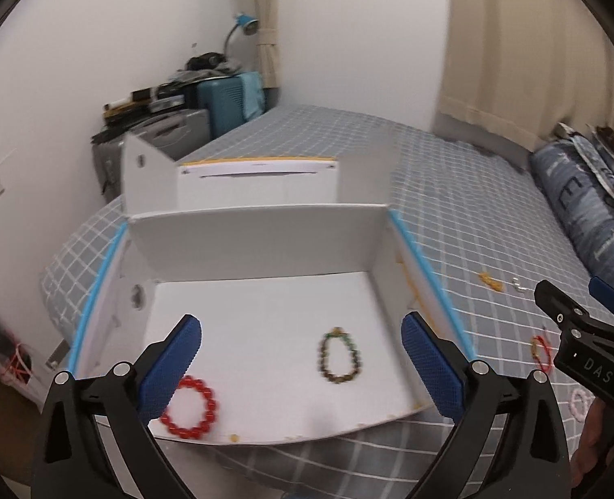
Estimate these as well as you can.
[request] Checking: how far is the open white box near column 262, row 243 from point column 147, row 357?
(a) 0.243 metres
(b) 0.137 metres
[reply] (a) 0.243 metres
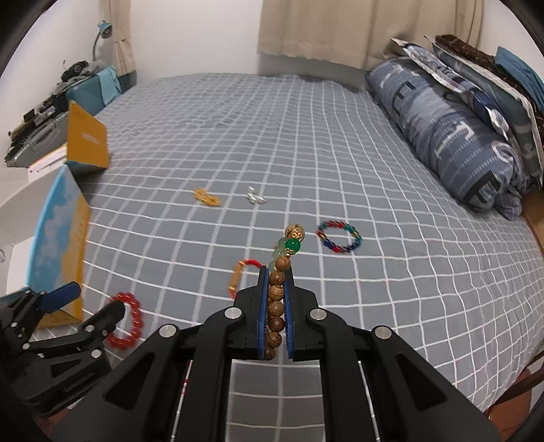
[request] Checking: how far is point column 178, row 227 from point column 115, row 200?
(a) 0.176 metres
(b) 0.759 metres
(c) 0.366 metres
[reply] (a) 0.176 metres
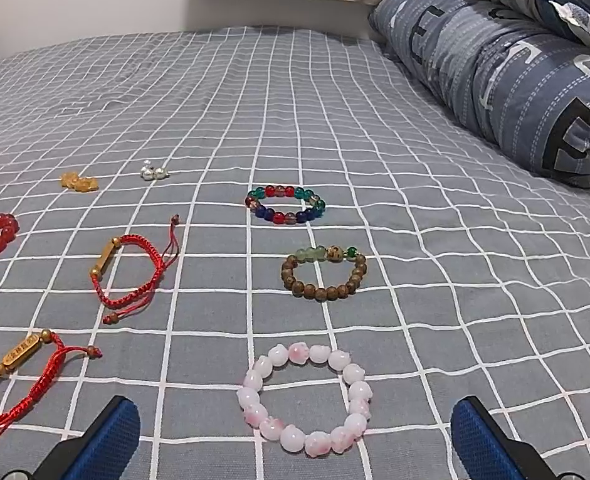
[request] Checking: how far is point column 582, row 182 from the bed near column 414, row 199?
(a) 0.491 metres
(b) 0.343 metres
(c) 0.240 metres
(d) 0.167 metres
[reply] (b) 0.343 metres
